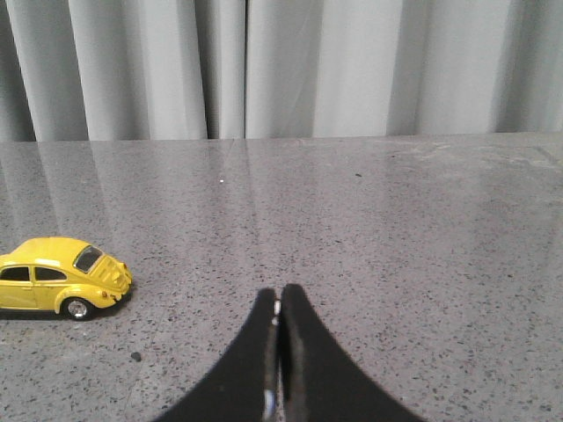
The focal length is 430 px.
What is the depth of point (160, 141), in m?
0.681
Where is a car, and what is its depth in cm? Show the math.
Position in the image: (59, 274)
Opposite edges: (59, 313), (70, 238)
Size in the image = √((70 - 59)² + (313 - 238)²) = 76 px
Actual size ≈ 4.8 cm
Distance from the camera = focal length · actual size / size in the image = 430 · 4.8 / 76 = 27.2 cm
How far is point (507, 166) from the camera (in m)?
0.529
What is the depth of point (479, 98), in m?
0.667
